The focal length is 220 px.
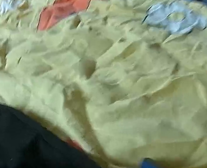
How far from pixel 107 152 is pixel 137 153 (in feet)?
0.075

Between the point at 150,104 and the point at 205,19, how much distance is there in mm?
210

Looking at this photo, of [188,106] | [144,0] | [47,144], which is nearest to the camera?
[47,144]

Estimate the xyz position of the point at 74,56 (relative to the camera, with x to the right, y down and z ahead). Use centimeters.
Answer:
(-3.3, -3.3, 25.3)

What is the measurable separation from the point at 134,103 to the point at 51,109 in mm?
76

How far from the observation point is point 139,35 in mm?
279

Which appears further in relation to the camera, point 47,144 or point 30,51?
point 30,51

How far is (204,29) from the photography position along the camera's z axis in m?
0.288

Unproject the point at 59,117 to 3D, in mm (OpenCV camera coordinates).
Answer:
(-39, 30, 188)

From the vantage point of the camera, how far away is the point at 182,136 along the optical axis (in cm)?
16.6

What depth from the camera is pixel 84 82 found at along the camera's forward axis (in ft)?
0.712

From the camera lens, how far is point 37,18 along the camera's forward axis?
0.339m

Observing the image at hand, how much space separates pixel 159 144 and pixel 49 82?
0.412 ft

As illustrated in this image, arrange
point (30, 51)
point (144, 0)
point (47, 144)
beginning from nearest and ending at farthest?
point (47, 144) < point (30, 51) < point (144, 0)

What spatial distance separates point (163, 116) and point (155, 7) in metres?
0.226

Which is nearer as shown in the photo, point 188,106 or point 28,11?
point 188,106

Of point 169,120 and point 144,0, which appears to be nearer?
point 169,120

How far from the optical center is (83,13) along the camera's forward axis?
1.107 ft

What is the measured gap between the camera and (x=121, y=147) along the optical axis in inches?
6.40

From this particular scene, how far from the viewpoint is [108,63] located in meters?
0.238

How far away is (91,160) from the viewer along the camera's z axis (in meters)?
0.144

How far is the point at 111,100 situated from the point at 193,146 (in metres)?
0.085

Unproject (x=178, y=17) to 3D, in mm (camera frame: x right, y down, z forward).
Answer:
(118, -105, 315)
